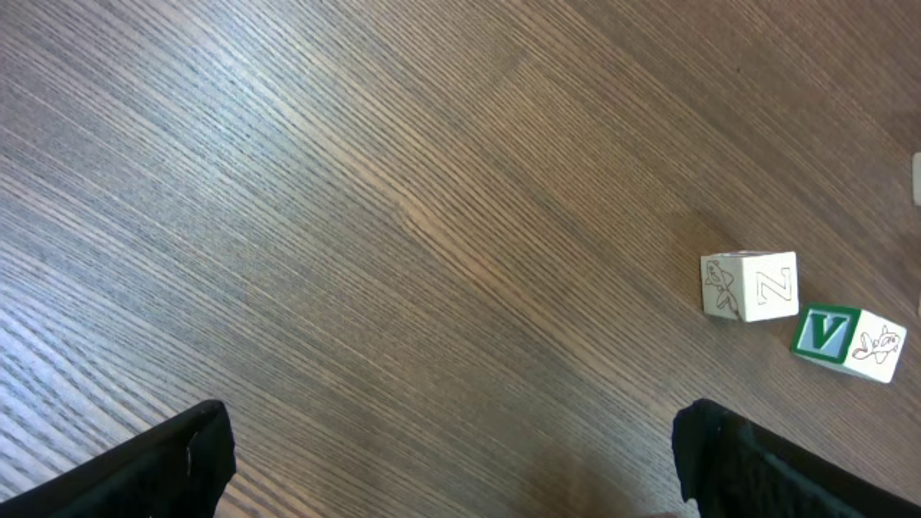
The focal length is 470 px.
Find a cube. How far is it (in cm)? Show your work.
Position in the image: (845, 338)
Edge pixels: (838, 371), (860, 310)
Apparent size = √((860 - 838)² + (371 - 310)²) = 65 px
True size ≈ 3.1 cm
Depth = focal length · true size / apparent size = 470 · 3.1 / 65 = 22.4 cm
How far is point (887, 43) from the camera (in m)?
0.26
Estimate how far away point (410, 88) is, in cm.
21.1
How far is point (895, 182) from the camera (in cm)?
26.6
